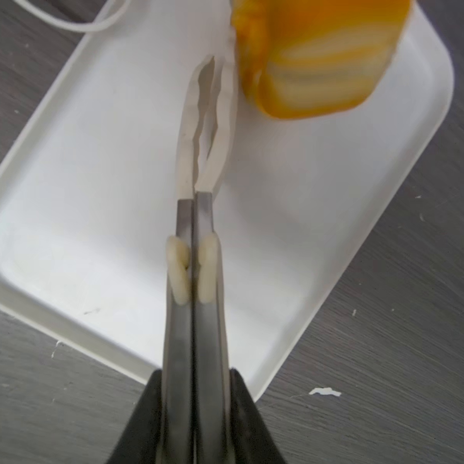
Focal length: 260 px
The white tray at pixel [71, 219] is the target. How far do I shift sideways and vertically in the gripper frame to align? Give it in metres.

You'd move 0.074 m to the left and 0.023 m up.

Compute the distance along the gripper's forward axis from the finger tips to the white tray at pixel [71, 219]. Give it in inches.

Estimated 3.4 in.

